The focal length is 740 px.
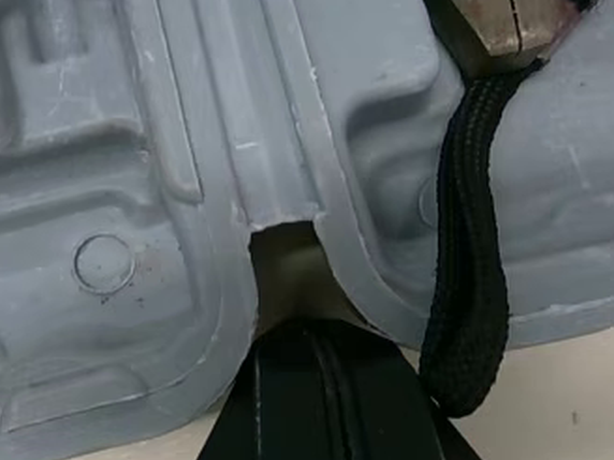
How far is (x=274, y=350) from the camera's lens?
83 mm

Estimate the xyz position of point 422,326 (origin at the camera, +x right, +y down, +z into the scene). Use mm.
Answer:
(13, 11, 84)

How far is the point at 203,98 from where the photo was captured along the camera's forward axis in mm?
82

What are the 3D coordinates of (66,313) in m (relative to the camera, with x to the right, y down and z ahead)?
(-0.030, 0.010, 0.088)

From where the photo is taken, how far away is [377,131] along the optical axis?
0.306 ft

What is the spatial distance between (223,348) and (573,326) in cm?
4.0

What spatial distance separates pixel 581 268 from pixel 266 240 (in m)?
0.037

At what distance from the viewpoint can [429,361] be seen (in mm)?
79

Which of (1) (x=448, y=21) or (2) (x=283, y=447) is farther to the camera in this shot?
(1) (x=448, y=21)

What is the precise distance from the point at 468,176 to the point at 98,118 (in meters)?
0.044

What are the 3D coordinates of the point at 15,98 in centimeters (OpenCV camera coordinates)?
(-3.4, -1.5, 8.4)

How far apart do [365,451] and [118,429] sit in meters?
0.029

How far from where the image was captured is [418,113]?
95 millimetres

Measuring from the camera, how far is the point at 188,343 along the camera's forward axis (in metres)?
0.084

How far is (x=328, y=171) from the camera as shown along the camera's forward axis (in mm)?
83

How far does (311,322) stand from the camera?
0.088m

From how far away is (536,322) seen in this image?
0.085 metres

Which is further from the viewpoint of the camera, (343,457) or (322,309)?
(322,309)

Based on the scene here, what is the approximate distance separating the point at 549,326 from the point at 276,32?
4.6 cm
